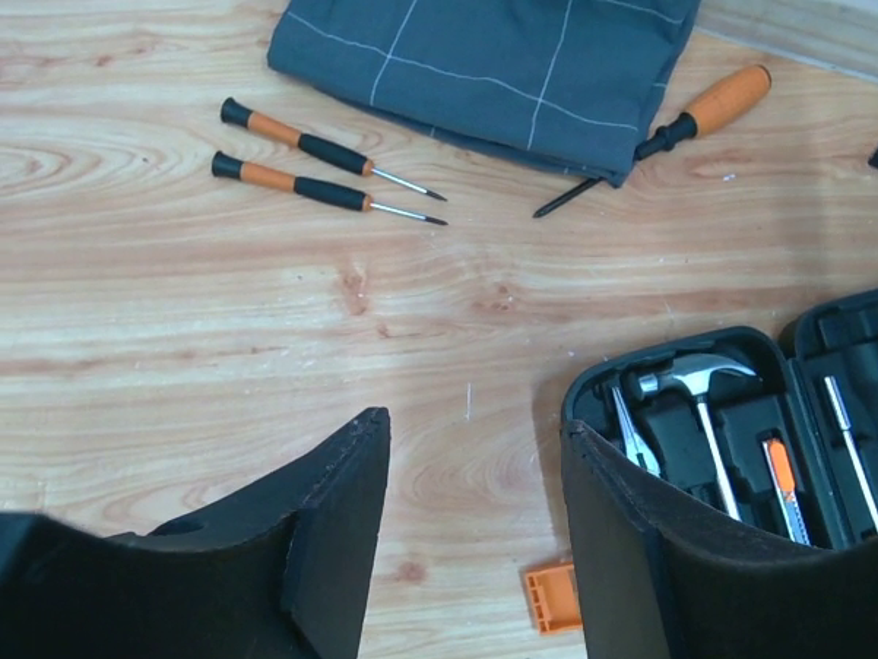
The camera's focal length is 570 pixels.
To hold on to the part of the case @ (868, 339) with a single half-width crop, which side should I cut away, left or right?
Left.
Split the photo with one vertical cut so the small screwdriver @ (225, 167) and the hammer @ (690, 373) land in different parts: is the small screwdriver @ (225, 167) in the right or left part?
Left.
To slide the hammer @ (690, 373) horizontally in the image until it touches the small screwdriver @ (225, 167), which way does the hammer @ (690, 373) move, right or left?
Left.
